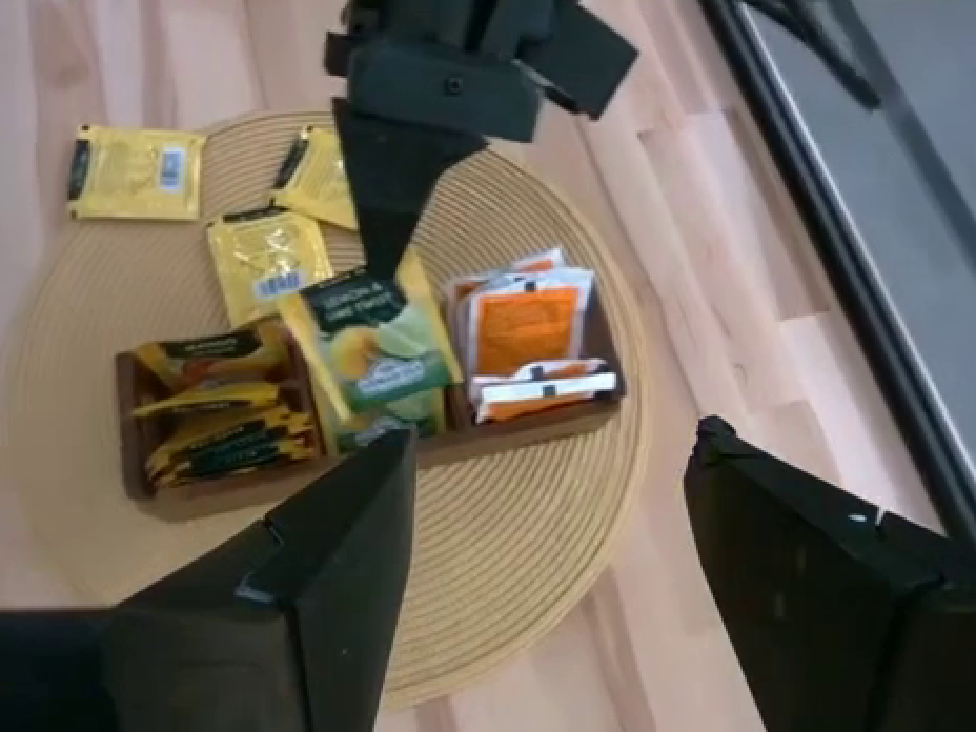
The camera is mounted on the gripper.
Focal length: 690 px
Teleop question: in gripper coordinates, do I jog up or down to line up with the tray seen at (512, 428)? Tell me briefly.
Move down.

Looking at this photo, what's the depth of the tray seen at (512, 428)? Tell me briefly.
13.8 in, roughly.

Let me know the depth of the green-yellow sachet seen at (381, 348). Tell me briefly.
I'd estimate 12.3 in.

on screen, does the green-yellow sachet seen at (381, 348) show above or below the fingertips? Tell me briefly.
In the shot, the green-yellow sachet seen at (381, 348) is above the fingertips.

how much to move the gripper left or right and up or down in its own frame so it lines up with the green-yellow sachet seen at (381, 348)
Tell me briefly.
It's 2.5 in left and 2.1 in down.

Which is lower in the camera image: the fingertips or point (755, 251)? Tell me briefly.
In the camera image, the fingertips appear lower than point (755, 251).

